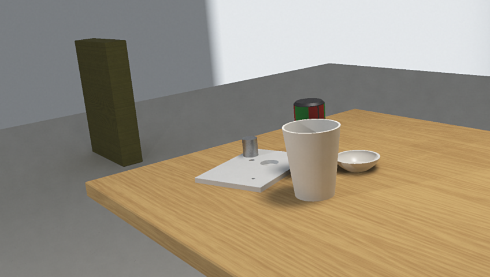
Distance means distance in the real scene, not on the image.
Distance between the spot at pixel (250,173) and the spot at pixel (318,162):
7.3 inches
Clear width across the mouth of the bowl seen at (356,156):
2.9 inches
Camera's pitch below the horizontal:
15 deg
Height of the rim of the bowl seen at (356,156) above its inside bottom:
0.7 inches
